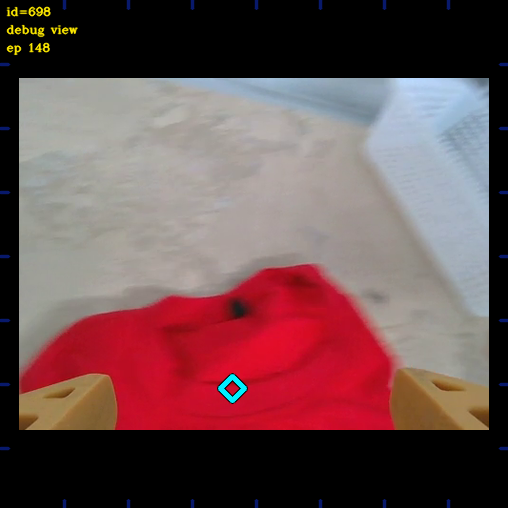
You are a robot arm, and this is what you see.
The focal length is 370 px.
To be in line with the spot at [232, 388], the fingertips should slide 1.1 centimetres to the left.
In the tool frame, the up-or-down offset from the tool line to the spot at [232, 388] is 11.2 centimetres down.
